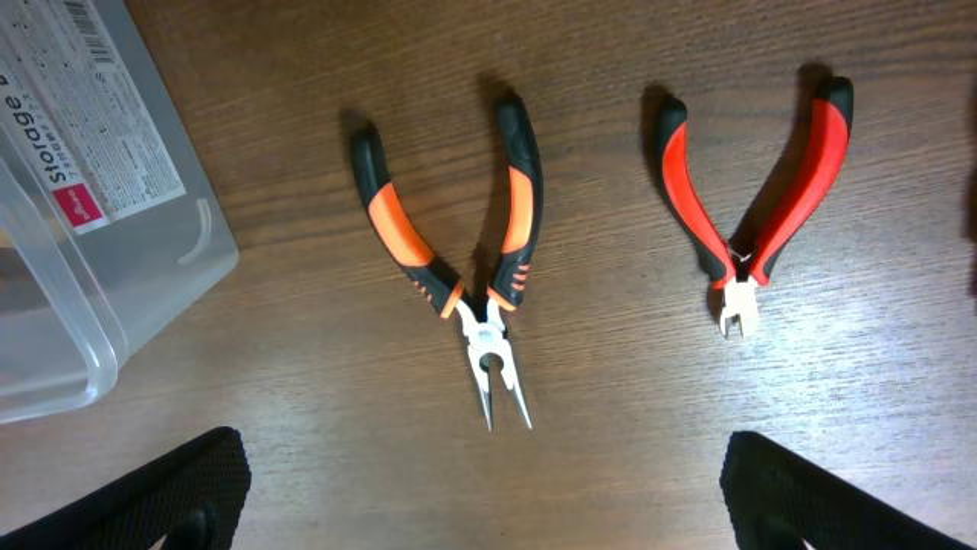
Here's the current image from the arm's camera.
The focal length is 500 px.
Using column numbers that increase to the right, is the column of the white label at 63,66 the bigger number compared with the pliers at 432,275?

no

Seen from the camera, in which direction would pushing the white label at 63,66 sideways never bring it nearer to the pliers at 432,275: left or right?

left

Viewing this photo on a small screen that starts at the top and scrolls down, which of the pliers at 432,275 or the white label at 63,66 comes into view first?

the white label

